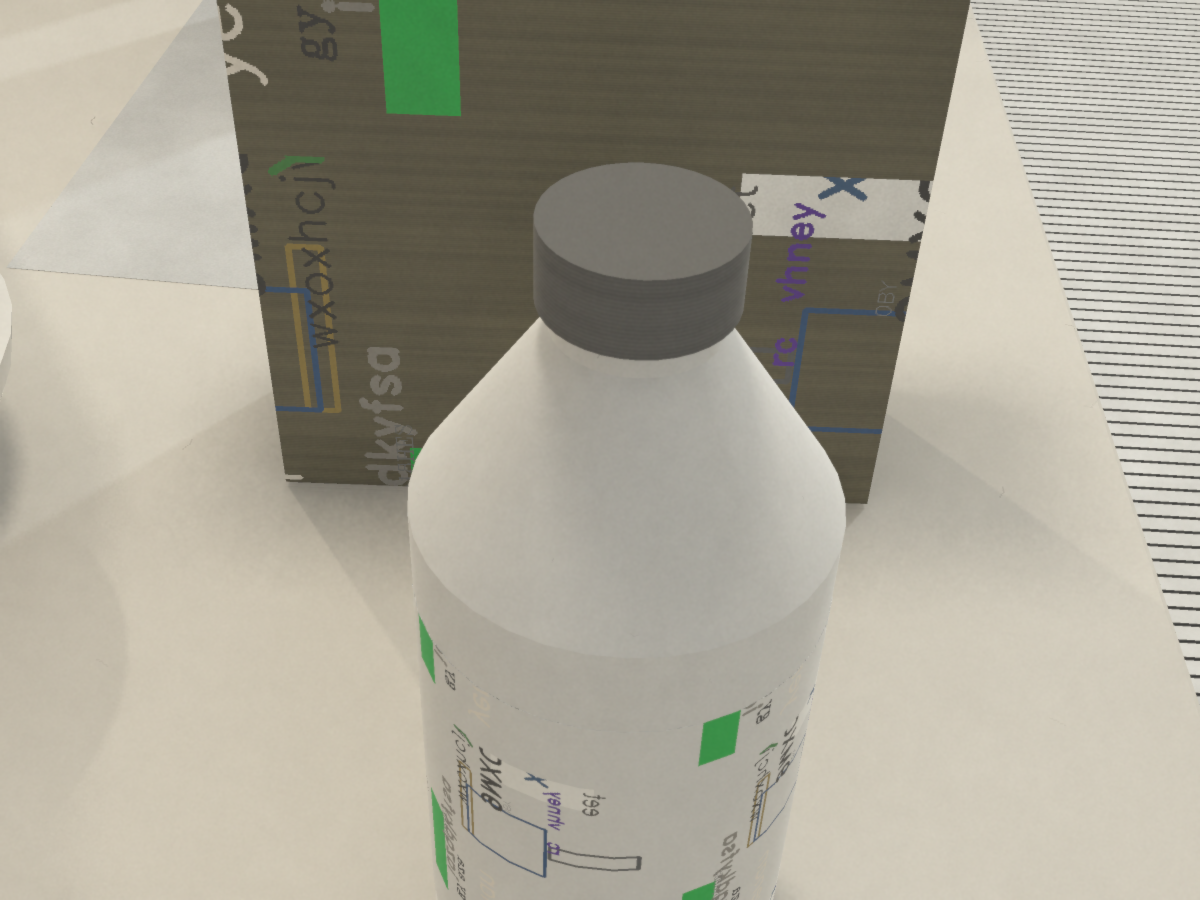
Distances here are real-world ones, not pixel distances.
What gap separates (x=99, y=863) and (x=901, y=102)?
23.9cm

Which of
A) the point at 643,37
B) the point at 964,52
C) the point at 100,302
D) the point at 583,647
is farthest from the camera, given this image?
the point at 964,52

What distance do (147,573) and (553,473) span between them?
20.4 cm

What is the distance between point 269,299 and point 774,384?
0.583 feet

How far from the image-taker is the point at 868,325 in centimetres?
36.5

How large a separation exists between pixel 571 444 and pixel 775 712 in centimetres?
5.8

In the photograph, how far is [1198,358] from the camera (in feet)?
5.494

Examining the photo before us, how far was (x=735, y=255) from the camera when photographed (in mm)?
195

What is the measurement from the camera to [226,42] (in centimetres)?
32.0

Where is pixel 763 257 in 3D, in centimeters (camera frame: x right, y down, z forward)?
(3.9, -4.6, 35.3)

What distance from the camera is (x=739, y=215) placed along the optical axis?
202 mm

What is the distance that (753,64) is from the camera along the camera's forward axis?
32.1 centimetres

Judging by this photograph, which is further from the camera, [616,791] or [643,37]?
[643,37]

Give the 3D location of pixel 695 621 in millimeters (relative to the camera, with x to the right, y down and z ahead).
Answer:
(14, 24, 209)

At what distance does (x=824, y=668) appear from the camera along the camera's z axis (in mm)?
360

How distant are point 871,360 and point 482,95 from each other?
119 mm

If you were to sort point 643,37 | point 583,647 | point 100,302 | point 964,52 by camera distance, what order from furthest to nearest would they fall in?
point 964,52
point 100,302
point 643,37
point 583,647

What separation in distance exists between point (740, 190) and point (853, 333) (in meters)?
0.051

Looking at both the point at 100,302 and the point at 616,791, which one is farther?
the point at 100,302

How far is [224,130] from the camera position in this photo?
0.550m

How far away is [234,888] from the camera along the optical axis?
0.309 metres

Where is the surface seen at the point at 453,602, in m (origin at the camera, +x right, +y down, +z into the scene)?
(-0.022, 0.023, 0.217)

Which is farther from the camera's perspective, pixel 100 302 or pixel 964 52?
pixel 964 52
